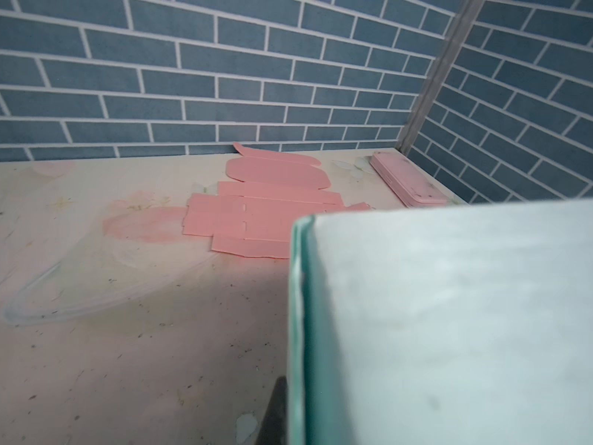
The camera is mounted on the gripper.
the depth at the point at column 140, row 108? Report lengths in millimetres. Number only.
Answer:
462
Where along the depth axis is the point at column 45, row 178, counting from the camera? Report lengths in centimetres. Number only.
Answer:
38.4
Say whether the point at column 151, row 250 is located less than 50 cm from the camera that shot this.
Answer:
yes
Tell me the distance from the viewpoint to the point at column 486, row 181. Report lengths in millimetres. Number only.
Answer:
649
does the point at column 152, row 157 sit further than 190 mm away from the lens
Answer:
yes
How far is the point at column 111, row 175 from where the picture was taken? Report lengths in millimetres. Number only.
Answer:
419
